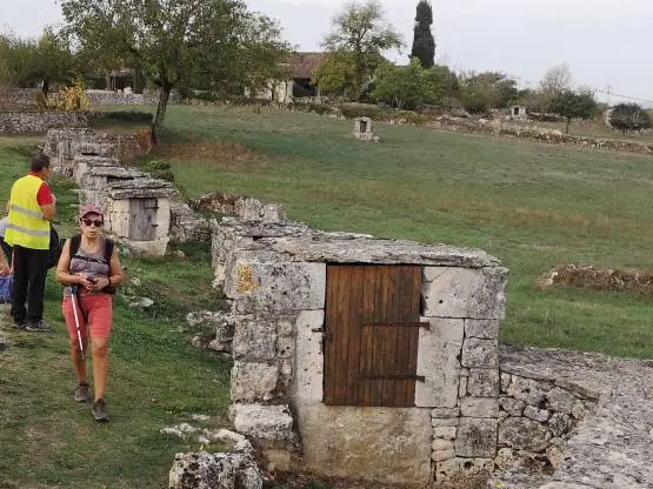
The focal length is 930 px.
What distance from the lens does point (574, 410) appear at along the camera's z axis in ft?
29.8

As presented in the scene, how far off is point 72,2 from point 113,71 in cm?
361

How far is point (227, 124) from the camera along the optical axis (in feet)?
187

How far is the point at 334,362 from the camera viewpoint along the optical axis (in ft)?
29.9

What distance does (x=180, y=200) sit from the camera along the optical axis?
916 inches

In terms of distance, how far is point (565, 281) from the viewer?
2055cm

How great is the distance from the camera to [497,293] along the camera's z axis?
9.20m

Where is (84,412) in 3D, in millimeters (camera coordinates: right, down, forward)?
(-2319, 1612, 8681)

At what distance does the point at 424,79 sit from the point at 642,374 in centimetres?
7082

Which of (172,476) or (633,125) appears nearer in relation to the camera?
(172,476)

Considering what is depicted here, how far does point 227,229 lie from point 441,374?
6983 mm

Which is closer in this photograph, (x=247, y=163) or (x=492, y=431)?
(x=492, y=431)

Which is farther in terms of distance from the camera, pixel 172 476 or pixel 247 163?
pixel 247 163

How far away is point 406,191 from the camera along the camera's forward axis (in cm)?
3678

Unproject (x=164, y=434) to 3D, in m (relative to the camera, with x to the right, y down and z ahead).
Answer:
(-1.52, 1.79, 8.59)

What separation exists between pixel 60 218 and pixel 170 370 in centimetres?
1056

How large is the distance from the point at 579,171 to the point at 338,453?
4201 centimetres

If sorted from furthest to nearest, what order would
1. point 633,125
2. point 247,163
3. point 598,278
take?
1. point 633,125
2. point 247,163
3. point 598,278

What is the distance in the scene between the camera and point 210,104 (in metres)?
69.4

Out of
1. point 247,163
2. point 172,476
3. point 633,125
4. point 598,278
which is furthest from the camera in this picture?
point 633,125

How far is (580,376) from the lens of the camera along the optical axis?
9352mm

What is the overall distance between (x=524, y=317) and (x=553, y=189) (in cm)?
2553

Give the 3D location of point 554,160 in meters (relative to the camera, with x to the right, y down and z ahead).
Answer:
(12.10, -4.50, 52.70)
